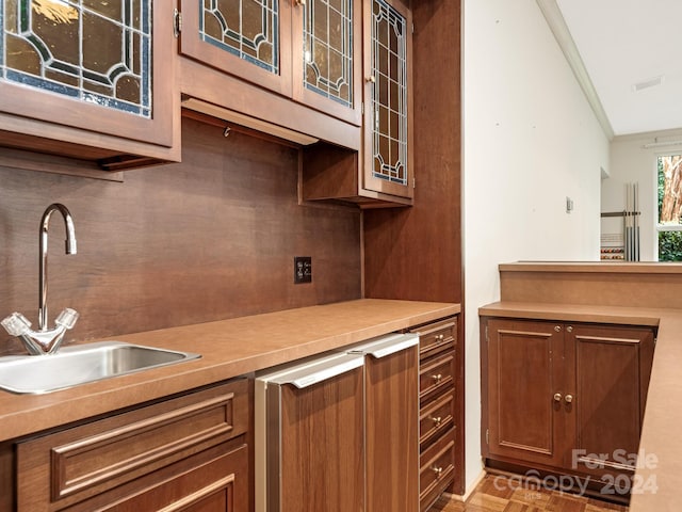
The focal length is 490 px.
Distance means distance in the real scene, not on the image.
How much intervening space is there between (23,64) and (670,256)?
837 cm

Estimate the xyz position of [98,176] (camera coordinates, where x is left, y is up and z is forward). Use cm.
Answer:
(68, 22, 137)

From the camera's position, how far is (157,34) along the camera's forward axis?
3.92 ft

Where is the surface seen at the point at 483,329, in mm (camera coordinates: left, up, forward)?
(-725, -372, 2484)

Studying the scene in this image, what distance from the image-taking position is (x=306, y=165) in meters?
2.15

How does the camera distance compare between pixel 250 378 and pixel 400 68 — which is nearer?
pixel 250 378

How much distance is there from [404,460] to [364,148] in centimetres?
121

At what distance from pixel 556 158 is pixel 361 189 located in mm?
3034

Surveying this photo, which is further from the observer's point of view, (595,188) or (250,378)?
(595,188)

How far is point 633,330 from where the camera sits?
214cm

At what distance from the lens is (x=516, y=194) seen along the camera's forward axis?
320cm

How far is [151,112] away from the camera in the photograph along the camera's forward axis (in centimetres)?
119

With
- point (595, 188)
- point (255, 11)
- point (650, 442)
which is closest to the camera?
point (650, 442)

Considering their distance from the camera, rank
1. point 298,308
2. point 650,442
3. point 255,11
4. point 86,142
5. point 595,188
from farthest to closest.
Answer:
point 595,188
point 298,308
point 255,11
point 86,142
point 650,442

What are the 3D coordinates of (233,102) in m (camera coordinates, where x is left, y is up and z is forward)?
(0.31, 0.45, 1.42)

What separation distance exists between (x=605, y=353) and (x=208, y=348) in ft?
5.96

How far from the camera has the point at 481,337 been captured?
249cm

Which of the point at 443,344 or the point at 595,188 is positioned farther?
the point at 595,188

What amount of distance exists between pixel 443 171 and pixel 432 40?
649 mm

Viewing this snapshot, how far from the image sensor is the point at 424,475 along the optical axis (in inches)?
78.1

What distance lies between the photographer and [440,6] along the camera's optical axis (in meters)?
2.35

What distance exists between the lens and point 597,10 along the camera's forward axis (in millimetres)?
3646

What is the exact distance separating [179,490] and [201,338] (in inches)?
18.5
